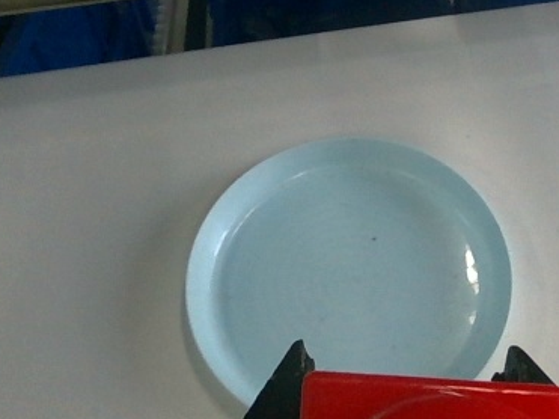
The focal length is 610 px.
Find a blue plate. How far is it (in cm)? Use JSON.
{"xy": [354, 247], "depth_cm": 36.5}
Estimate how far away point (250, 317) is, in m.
0.343
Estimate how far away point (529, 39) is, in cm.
45.9
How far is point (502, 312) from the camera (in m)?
0.331
